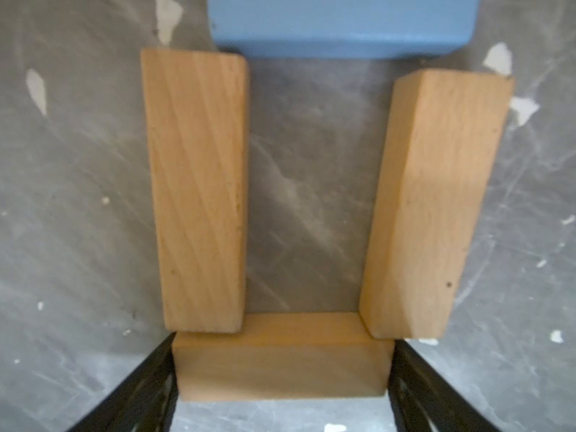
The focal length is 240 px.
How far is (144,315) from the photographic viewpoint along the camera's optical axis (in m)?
0.093

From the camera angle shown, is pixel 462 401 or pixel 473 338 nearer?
pixel 462 401

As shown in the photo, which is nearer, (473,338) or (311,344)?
(311,344)

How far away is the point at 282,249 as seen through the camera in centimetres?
8.8

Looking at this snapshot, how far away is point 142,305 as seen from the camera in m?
0.092

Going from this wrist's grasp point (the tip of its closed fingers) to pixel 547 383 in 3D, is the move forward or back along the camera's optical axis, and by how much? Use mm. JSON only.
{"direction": "forward", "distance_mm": 20}

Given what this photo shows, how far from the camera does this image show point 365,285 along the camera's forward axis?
8.9 centimetres

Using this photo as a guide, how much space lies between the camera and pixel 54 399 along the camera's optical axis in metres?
0.104

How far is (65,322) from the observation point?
93 mm

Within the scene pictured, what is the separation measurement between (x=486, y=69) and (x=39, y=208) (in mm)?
150

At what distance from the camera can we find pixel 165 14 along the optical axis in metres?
0.064

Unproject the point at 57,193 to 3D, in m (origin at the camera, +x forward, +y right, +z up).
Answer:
(0.077, -0.077, 0.007)

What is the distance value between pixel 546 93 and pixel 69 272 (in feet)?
0.561

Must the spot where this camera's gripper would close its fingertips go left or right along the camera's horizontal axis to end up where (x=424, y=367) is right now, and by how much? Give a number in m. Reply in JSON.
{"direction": "right", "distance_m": 0.045}

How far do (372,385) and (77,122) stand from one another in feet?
0.414

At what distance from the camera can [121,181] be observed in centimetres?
7.8

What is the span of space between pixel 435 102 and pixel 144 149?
0.278 ft

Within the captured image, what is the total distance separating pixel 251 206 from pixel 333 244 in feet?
0.106

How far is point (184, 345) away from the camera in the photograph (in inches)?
3.10

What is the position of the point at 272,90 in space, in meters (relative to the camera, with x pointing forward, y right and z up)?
(0.072, -0.005, 0.036)

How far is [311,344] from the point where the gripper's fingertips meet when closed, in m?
0.021

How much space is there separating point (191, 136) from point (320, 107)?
1.56 inches

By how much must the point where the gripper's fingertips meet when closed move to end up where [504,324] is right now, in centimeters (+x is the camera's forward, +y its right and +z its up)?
(0.8, 9.3, 0.6)

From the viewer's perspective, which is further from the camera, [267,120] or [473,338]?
[473,338]

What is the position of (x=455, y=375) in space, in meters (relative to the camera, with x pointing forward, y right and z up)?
(0.112, 0.074, -0.066)
